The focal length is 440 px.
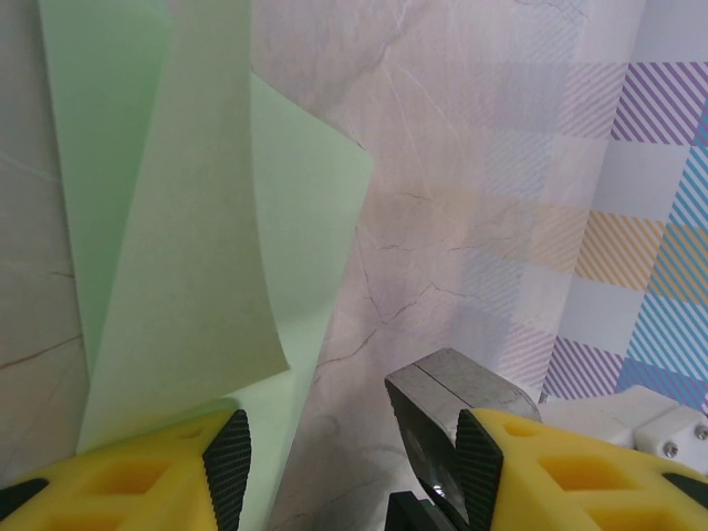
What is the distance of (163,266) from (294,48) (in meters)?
0.050

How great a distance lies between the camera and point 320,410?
12.9cm

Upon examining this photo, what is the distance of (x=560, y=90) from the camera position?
0.257 meters

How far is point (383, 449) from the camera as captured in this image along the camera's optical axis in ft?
0.579

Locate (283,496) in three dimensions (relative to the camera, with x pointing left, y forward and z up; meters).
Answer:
(0.019, 0.125, -0.066)

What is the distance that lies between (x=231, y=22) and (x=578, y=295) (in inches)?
23.61

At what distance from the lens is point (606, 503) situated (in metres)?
0.056

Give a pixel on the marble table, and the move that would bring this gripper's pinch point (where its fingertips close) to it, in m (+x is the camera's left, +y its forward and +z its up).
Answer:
[465, 166], offset (-0.045, 0.077, 0.074)

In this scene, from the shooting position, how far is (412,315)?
165 mm

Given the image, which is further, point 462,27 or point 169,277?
point 462,27

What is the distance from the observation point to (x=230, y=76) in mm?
76

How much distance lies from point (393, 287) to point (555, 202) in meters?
0.238

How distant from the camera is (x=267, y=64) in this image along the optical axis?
8.1 centimetres

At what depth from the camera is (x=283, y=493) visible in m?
0.125

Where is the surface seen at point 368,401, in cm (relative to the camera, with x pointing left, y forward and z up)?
(-0.8, 15.4, -4.8)

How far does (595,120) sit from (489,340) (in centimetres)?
23.8

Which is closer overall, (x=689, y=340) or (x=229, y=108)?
(x=229, y=108)

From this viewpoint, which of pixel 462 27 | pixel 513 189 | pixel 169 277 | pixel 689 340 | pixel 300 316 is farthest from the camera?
pixel 689 340
